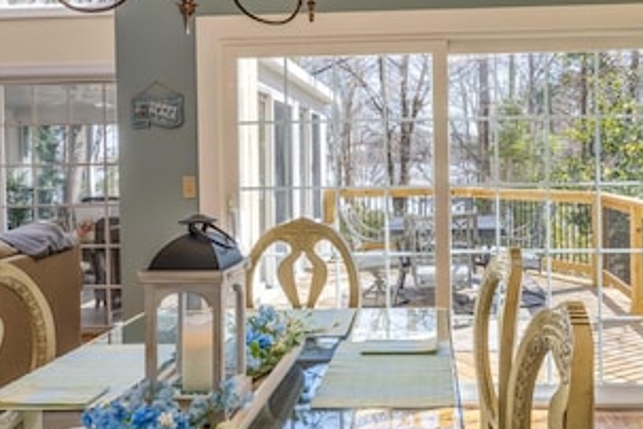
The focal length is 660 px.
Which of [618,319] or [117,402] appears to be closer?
[117,402]

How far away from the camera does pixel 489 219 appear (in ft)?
10.4

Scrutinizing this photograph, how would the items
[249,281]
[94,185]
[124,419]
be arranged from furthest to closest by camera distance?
[94,185]
[249,281]
[124,419]

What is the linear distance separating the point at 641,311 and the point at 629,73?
1.16 metres

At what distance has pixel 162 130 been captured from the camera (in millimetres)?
3390

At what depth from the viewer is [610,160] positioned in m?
3.02

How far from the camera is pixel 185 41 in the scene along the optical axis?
3.32 meters

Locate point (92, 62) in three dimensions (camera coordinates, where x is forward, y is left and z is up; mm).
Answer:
(4812, 1562, 1073)

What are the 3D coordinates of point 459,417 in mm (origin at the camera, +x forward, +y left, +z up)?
(1463, -311, -444)

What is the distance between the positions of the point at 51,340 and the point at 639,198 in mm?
2532

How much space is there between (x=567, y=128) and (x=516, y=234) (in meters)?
0.57

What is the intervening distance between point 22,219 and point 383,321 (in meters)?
3.60

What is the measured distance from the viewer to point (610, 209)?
305 centimetres

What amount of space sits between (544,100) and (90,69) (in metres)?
3.25

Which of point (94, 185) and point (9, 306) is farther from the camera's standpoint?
point (94, 185)

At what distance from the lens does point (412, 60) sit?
10.2 ft

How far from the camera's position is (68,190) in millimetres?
5001

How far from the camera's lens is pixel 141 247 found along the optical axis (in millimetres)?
3450

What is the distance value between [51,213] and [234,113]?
2.33 m

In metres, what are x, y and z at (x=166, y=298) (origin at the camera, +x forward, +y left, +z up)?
(1.48, 0.32, -0.17)

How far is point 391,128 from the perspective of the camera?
10.4 feet

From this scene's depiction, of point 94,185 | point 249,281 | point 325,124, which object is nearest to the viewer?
point 249,281

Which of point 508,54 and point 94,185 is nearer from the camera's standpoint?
point 508,54
